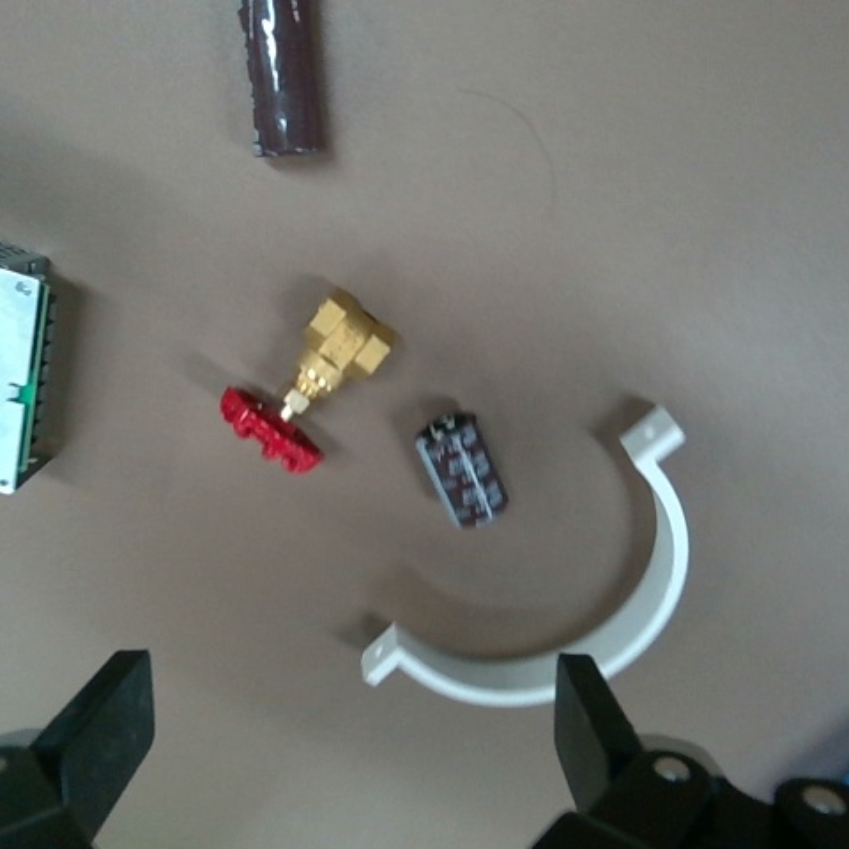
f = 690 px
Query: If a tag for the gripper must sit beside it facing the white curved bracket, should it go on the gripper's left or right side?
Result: right
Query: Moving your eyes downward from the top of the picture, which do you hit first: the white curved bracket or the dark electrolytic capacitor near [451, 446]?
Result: the dark electrolytic capacitor
